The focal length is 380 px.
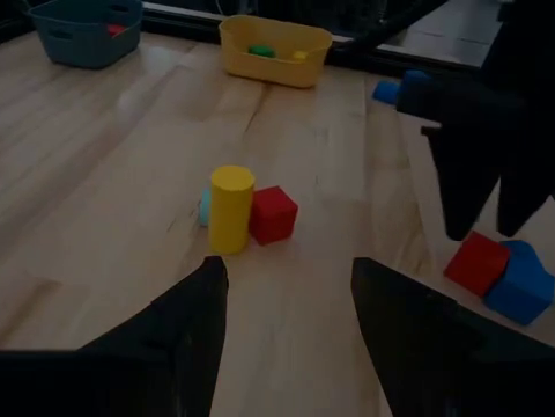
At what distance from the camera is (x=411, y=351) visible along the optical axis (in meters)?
0.076

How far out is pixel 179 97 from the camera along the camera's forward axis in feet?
1.494

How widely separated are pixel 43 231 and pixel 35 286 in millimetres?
52

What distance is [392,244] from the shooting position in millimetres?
306

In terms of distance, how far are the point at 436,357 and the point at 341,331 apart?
0.178m

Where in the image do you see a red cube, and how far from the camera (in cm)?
[273,214], 26.9 cm

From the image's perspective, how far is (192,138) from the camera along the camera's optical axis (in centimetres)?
38.7

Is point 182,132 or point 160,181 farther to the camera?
point 182,132

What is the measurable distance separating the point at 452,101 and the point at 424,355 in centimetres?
14.9

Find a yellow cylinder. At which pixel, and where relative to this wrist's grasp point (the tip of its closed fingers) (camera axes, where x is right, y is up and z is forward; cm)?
(230, 209), offset (-3.6, 2.0, 13.6)

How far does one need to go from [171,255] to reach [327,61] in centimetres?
46.7

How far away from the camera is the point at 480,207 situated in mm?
238

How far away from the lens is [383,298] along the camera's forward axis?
0.286ft

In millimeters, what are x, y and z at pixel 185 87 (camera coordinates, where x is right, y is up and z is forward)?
(-119, 156, 481)

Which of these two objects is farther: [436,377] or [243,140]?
[243,140]

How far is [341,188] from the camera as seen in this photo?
358 millimetres

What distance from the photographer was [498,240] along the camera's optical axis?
33.2 cm

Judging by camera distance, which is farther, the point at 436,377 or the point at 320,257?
the point at 320,257

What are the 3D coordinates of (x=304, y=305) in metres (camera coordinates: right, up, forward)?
(0.018, -0.064, 0.249)
